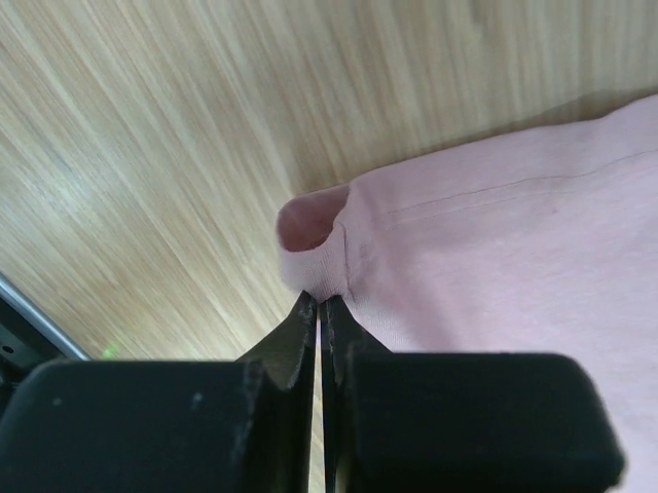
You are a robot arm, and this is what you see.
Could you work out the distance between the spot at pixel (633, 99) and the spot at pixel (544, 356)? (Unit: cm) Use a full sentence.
The spot at pixel (633, 99) and the spot at pixel (544, 356) sit about 13.5 centimeters from each other.
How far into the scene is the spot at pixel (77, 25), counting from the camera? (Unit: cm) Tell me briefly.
The spot at pixel (77, 25) sits 13.1 centimeters from the camera.
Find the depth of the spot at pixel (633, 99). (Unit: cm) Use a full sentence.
The range from the camera to the spot at pixel (633, 99) is 12.8 centimeters.
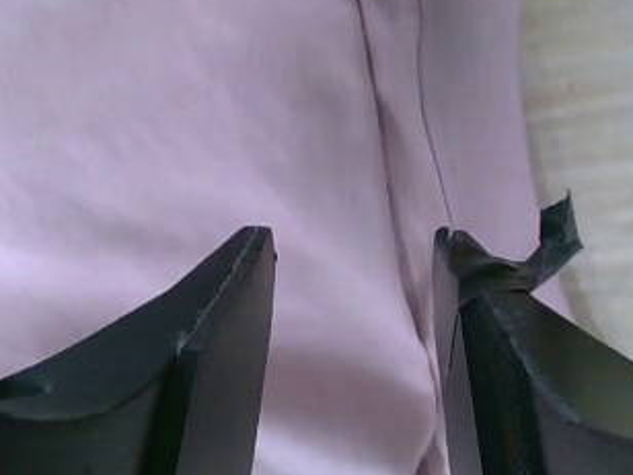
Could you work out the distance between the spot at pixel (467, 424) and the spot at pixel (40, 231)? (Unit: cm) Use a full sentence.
The spot at pixel (467, 424) and the spot at pixel (40, 231) sit about 14.9 centimeters from each other.
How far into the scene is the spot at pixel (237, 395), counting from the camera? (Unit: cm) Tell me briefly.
The spot at pixel (237, 395) sits 11.3 centimeters from the camera.
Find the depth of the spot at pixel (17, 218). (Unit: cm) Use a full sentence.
The range from the camera to the spot at pixel (17, 218) is 22.3 centimeters.
